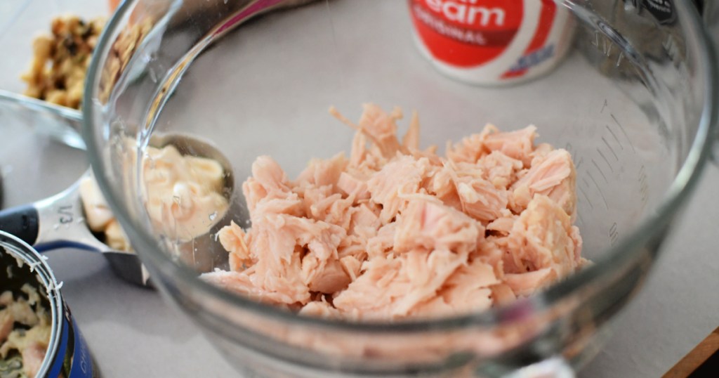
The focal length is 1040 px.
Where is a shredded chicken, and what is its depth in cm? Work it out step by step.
Pixel: (406, 225)
Edges: (201, 277), (575, 204)
Size in pixels = sqrt((575 - 201)**2 + (277 - 204)**2) = 381 px
Actual size ~ 13.5 cm
Depth = focal length * actual size / size in pixels = 1040 * 13.5 / 381 = 36.9 cm
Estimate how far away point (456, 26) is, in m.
0.443
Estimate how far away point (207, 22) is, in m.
0.403
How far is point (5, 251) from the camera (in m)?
0.402
